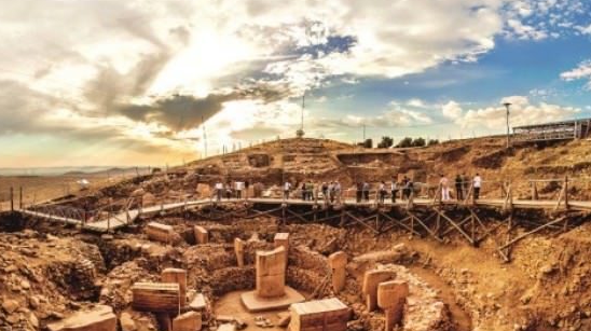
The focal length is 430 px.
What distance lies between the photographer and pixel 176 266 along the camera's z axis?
54.9 ft

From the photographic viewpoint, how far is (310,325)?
12996 millimetres

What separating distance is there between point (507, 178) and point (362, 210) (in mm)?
10611

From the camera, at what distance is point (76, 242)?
14971 mm

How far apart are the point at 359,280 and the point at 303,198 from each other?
770 cm

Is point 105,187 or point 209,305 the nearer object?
point 209,305

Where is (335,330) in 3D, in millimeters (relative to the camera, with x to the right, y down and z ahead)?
(1226, 5062, 13321)

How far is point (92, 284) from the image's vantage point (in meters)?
12.5

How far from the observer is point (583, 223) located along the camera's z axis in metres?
12.9

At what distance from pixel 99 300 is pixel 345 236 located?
11.8m

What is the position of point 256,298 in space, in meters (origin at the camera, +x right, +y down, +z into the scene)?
(-1.63, 5.44, 17.61)

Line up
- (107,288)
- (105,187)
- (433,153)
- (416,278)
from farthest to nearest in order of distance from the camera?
(433,153) → (105,187) → (416,278) → (107,288)

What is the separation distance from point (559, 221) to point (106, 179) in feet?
108

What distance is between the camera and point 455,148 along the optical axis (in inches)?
1393

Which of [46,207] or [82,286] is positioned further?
[46,207]

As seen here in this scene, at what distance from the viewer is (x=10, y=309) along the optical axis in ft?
26.9

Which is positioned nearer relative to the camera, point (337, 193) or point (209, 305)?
point (209, 305)

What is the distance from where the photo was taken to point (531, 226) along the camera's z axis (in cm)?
1442

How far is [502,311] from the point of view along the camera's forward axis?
11.9m

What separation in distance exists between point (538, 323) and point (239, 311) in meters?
10.2

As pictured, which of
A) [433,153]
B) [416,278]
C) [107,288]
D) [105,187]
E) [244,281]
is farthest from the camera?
[433,153]

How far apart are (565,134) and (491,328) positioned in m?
23.4

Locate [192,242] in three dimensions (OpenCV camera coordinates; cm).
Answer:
(-500, 370, 2054)
